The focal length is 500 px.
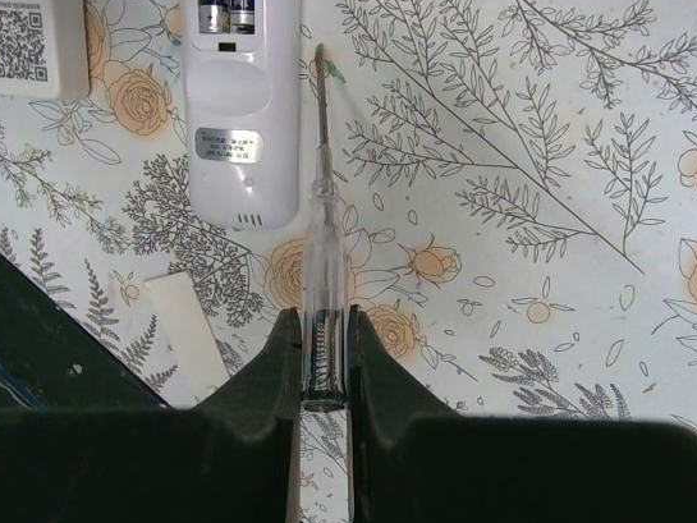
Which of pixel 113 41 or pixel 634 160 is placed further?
pixel 113 41

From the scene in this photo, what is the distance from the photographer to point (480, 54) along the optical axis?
7.19 inches

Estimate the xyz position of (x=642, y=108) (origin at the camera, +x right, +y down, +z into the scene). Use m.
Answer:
(0.104, -0.054, 0.179)

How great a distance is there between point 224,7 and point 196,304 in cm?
13.0

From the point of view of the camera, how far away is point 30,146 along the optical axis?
0.752 ft

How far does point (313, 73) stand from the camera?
19.6 centimetres

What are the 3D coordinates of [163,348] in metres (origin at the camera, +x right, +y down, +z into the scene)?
(-0.093, 0.044, 0.250)

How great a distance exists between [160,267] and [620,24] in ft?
0.691

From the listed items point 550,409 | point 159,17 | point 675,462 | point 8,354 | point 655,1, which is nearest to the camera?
point 675,462

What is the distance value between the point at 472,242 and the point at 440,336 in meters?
0.045

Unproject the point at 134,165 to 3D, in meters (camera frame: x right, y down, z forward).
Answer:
(-0.096, -0.043, 0.222)

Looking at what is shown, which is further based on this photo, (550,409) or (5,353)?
(5,353)

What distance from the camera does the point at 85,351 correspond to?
263mm

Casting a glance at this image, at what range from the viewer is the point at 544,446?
0.034m

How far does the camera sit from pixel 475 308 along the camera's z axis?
21.3 centimetres

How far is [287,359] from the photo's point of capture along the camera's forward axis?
0.337 ft

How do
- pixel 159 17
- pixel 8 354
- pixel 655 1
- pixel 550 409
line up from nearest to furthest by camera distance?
pixel 655 1, pixel 159 17, pixel 550 409, pixel 8 354

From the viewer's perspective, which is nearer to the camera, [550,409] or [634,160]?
[634,160]

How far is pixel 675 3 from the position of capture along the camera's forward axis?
16.7 cm

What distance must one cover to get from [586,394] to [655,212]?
0.081m

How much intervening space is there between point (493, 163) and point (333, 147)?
0.063 metres

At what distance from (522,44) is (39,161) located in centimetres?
21.6

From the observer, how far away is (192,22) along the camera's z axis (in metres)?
0.180
